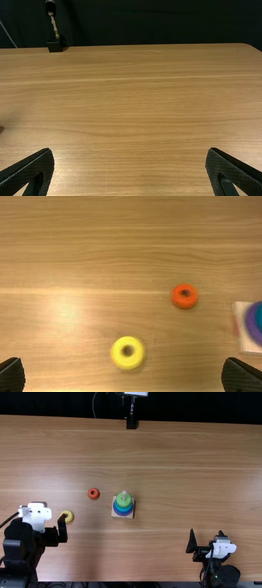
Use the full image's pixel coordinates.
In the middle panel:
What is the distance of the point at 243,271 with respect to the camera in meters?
0.41

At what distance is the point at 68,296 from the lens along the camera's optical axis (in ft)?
1.17

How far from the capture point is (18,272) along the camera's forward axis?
0.37 m

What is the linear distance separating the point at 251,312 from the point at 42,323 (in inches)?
12.80

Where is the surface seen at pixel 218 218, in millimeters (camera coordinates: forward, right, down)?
(474, 192, -167)

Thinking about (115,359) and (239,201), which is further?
(239,201)

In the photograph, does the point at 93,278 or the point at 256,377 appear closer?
the point at 256,377

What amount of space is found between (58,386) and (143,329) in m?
0.15

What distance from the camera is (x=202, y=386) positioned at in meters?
0.30

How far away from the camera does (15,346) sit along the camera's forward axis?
307 millimetres

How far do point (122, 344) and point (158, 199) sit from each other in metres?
0.36

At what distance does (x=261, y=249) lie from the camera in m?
0.44

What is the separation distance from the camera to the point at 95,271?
0.38m

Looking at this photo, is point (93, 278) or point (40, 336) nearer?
point (40, 336)

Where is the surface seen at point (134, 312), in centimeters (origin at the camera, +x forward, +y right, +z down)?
(35.0, 0.6, 3.2)

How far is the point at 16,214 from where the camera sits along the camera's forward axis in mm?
443

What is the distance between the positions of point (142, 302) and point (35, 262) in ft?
0.70

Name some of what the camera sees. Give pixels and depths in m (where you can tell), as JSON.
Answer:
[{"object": "orange ring", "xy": [178, 300]}, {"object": "yellow ring", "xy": [118, 355]}, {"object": "table", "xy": [70, 246], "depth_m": 0.409}]
